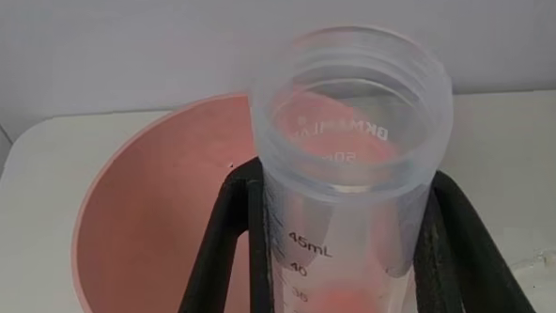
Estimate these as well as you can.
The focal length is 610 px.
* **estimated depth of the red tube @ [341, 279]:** 11.6 centimetres
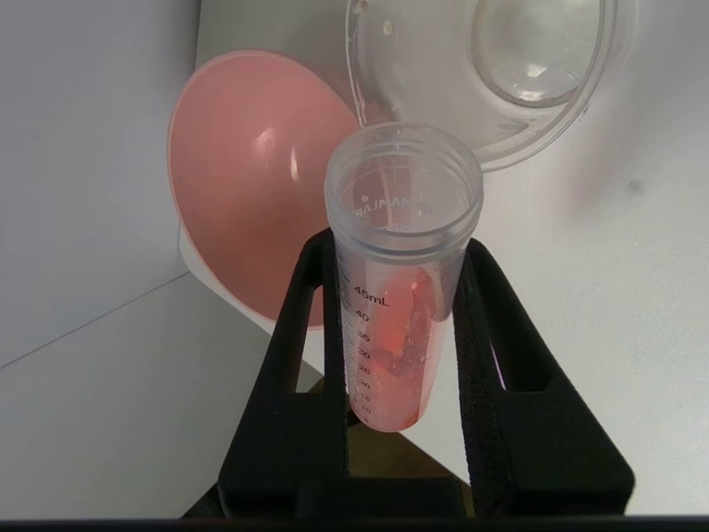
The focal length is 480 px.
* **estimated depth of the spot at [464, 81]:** 24.3 centimetres
